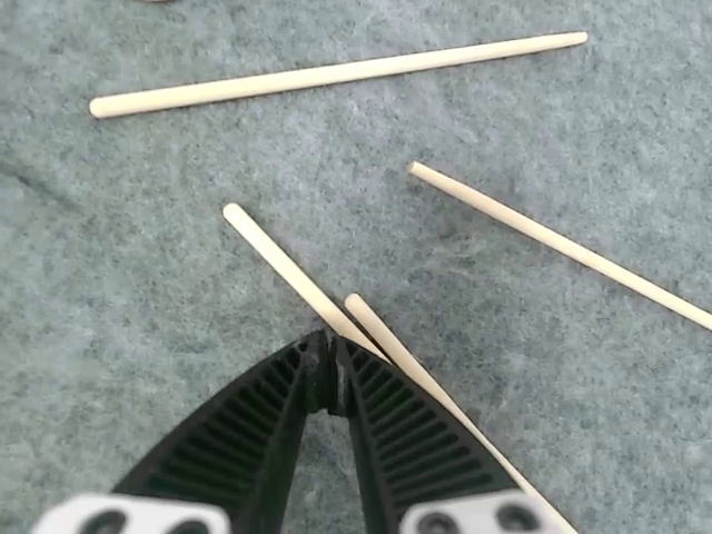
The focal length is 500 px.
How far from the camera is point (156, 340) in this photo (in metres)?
0.140

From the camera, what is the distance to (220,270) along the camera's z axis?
15.0 cm

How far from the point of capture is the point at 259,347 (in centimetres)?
14.9

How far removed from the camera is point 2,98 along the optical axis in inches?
5.46

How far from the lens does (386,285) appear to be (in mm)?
168

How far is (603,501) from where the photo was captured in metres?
0.180

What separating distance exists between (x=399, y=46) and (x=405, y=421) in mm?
144

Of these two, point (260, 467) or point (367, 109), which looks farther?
point (367, 109)

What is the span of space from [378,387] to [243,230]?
0.069m

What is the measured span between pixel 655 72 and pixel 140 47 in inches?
8.71

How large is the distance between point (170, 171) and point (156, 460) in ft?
0.308

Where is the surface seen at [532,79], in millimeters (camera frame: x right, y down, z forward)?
(68, -77, 207)

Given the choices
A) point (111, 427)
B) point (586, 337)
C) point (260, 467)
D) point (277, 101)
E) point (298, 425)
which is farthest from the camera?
point (586, 337)

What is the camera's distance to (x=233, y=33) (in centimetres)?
16.6

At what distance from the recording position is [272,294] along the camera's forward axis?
154 mm

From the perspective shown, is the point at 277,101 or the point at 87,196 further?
the point at 277,101

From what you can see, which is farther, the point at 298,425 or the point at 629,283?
the point at 629,283

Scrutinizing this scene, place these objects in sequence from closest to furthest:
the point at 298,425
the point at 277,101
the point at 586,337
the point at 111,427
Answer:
the point at 298,425 → the point at 111,427 → the point at 277,101 → the point at 586,337

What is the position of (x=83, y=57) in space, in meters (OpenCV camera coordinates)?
(-0.084, -0.062, 0.149)

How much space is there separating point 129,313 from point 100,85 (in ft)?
0.225

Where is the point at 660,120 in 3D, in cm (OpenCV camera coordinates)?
(13.4, -6.7, 23.0)

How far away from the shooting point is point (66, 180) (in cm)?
14.0

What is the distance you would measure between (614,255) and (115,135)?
186 millimetres
